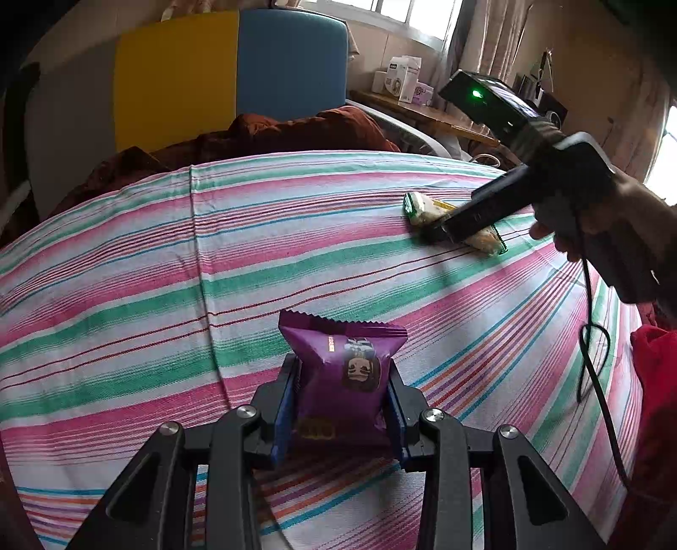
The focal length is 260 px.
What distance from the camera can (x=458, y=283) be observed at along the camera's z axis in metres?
0.188

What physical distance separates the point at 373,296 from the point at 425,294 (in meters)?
0.040

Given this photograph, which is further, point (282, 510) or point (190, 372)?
point (190, 372)

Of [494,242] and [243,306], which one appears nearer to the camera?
[243,306]

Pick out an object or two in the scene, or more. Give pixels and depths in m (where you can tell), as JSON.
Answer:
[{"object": "black cable", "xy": [593, 351]}, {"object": "purple snack packet", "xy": [345, 372], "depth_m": 0.089}, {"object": "striped bedsheet", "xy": [169, 262], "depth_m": 0.148}, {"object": "cracker packet", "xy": [423, 210], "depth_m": 0.218}, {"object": "brown quilt", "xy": [296, 131], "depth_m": 0.376}]

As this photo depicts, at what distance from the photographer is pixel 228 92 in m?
0.521

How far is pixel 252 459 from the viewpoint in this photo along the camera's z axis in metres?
0.060

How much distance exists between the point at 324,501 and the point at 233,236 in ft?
0.561

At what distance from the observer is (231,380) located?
11.0 cm

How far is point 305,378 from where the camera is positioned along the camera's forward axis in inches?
3.65

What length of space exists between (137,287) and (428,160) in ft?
1.429

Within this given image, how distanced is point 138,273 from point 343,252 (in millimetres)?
146

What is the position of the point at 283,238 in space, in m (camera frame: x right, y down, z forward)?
(-0.038, -0.041, 0.181)

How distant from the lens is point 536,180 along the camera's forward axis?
11.1 centimetres

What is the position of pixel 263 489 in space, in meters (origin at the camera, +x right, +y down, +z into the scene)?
(-0.030, 0.079, 0.081)

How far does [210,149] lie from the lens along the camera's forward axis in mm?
470

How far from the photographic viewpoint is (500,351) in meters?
0.150

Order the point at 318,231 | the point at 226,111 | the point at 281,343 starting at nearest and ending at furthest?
the point at 281,343, the point at 318,231, the point at 226,111
